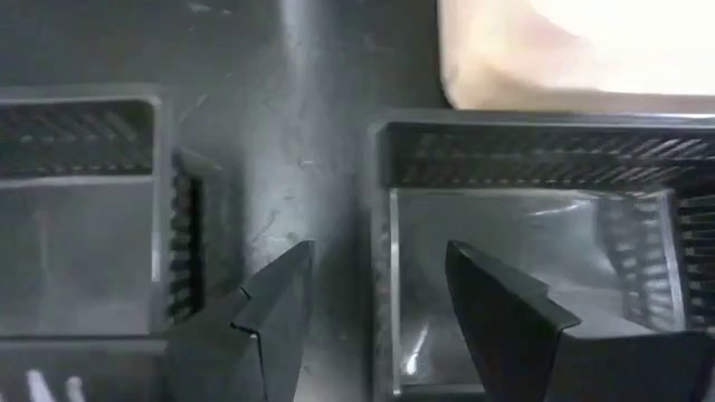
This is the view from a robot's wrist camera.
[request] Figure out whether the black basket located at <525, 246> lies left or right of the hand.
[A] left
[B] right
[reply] [B] right
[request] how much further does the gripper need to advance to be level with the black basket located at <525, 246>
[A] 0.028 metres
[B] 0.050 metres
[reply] [B] 0.050 metres
